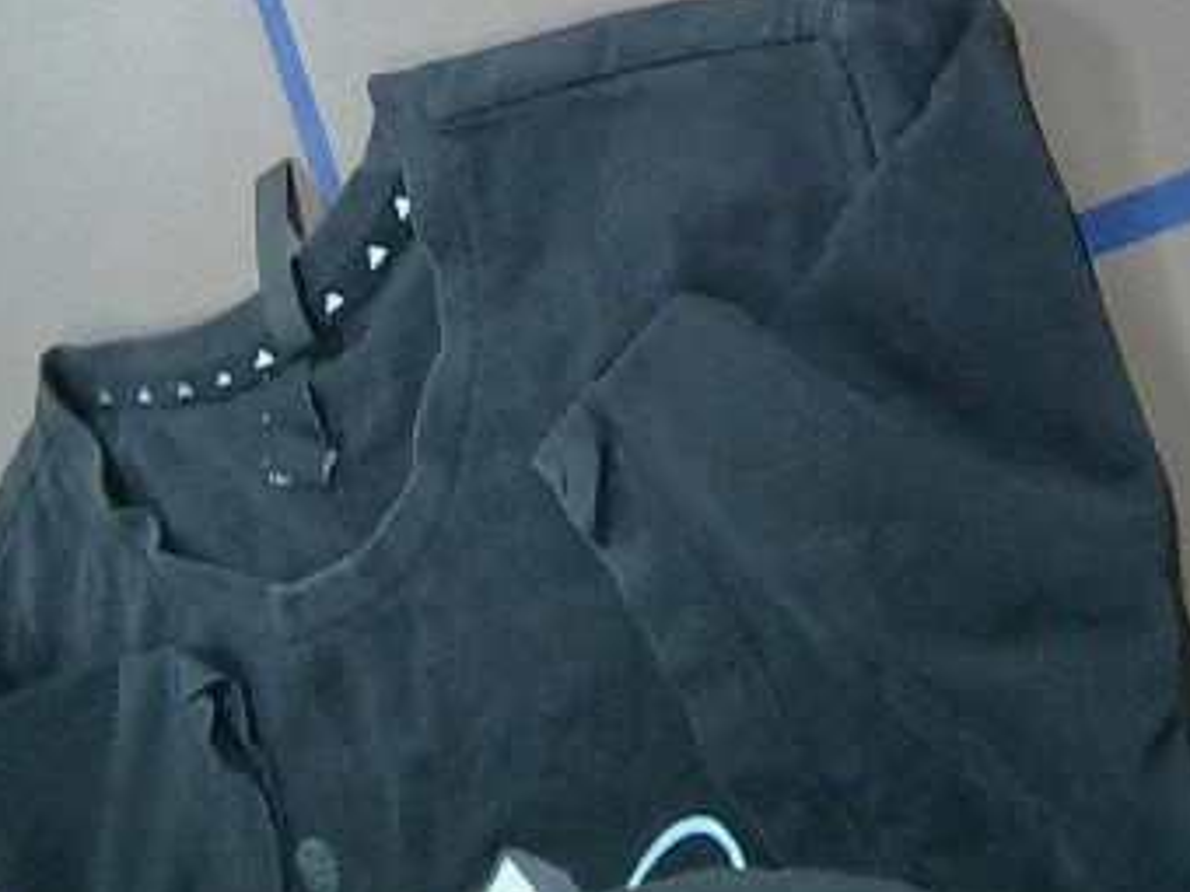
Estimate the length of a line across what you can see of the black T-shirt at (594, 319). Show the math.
True size ≈ 20.8 cm
Edge pixels: (564, 32), (652, 853)
Size in the image = √((652 - 564)² + (853 - 32)²) = 826 px
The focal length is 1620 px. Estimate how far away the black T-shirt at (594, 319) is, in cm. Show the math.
Distance = focal length × true size / size in the image = 1620 × 20.8 / 826 = 40.8 cm
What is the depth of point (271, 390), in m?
0.472
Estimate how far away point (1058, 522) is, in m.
0.336
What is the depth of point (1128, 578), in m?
0.329
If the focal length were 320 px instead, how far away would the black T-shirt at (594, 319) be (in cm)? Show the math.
Distance = focal length × true size / size in the image = 320 × 20.8 / 826 = 8.1 cm
